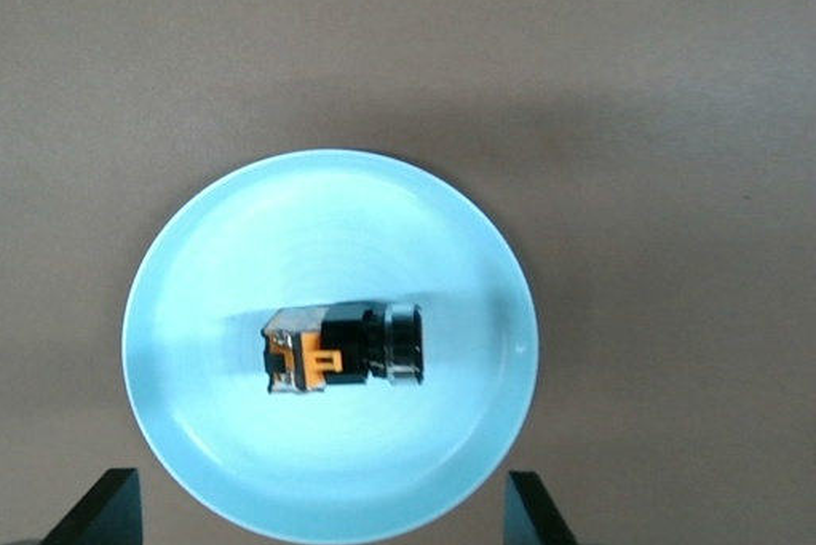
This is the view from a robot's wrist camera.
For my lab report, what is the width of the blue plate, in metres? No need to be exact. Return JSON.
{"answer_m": 0.18}
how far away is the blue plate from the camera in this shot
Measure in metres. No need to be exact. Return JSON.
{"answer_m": 0.30}
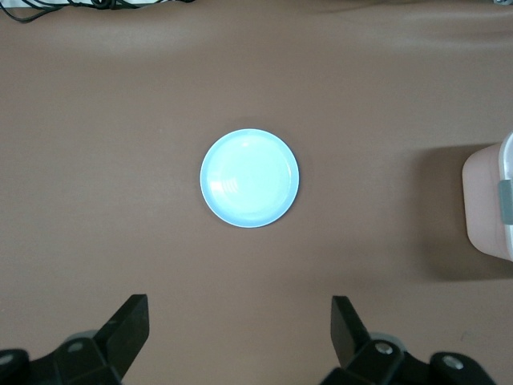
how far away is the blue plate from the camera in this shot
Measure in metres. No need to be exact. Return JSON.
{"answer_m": 0.60}
